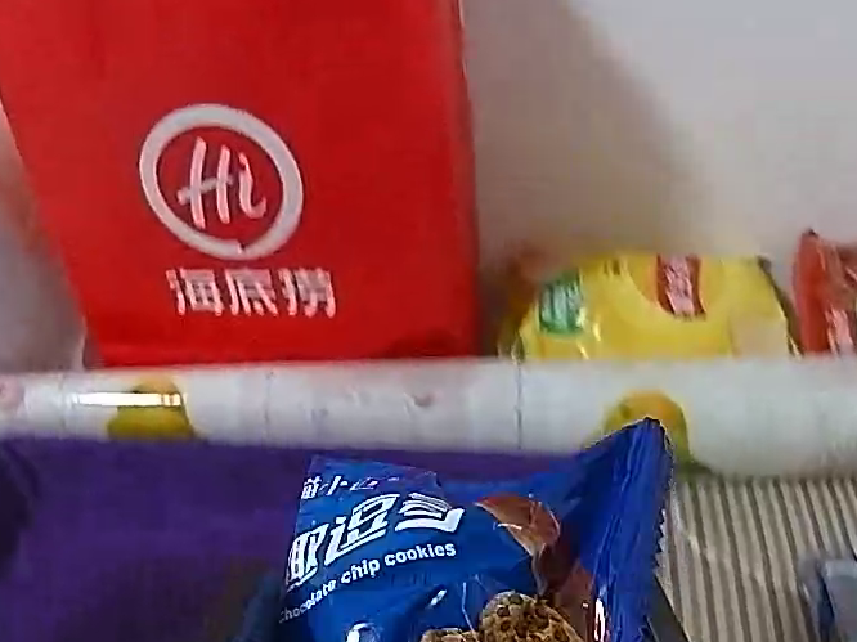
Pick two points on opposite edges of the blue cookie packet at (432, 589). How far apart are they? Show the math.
Real size ≈ 5.2 cm
Opposite edges: (281, 596), (653, 579)
Apparent size = √((653 - 281)² + (596 - 579)²) = 372 px
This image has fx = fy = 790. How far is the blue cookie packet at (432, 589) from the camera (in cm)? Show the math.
Distance = focal length × real size / apparent size = 790 × 5.2 / 372 = 11.0 cm
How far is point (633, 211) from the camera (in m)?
0.484
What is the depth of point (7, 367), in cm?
43.3
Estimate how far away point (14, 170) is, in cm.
40.5
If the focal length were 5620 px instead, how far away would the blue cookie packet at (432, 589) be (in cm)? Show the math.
Distance = focal length × real size / apparent size = 5620 × 5.2 / 372 = 78.6 cm
